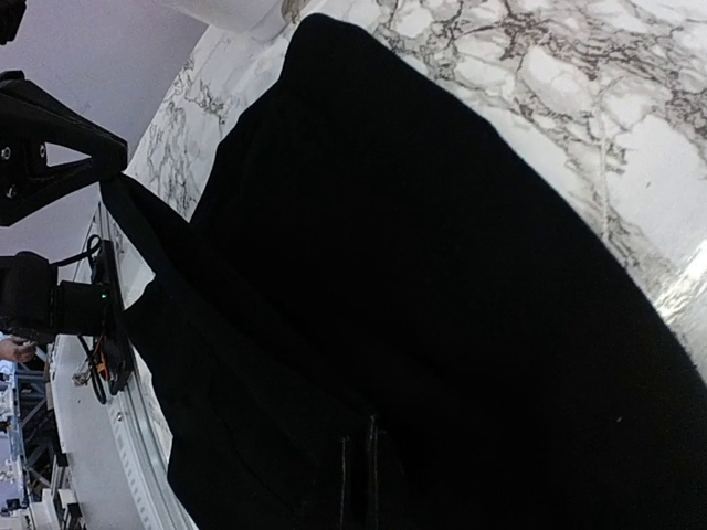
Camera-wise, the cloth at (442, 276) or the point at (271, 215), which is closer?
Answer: The cloth at (442, 276).
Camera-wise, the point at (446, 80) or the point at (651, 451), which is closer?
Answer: The point at (651, 451).
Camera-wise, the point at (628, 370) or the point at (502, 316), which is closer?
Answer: The point at (628, 370).
